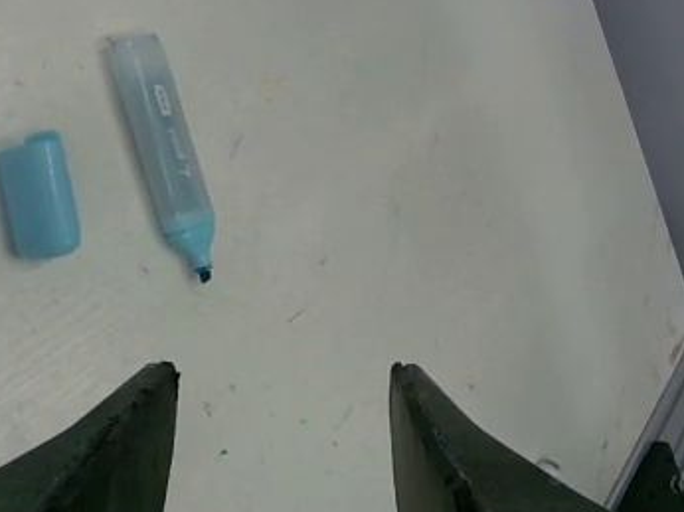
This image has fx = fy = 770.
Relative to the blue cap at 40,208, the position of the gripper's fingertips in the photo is lower.
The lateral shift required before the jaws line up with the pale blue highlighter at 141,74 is 6.7 cm left.
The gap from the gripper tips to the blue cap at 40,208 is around 15.5 cm.
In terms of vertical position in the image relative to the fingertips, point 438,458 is further down.
